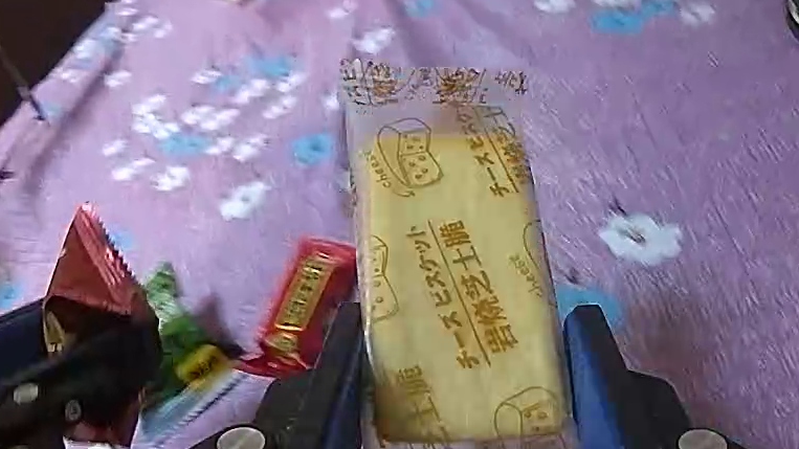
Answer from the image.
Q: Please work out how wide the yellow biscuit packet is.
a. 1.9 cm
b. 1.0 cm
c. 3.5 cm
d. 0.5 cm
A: c. 3.5 cm
